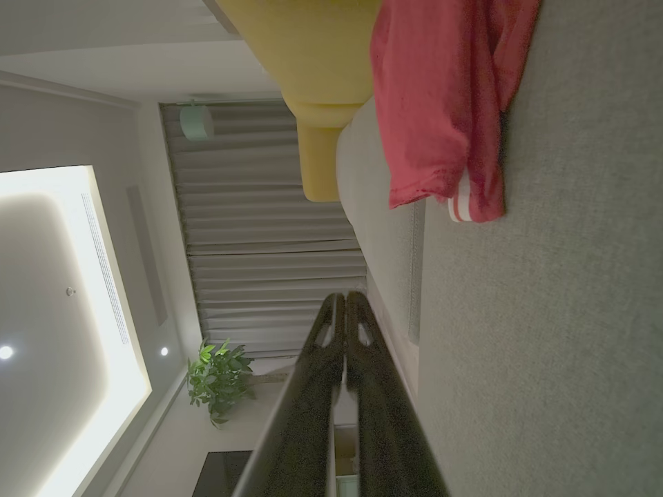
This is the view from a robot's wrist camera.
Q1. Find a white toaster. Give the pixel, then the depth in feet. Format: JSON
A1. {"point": null, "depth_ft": null}

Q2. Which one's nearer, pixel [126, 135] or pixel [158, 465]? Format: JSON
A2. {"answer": "pixel [158, 465]"}

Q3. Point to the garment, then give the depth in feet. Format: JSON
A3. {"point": [438, 96], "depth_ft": 0.7}

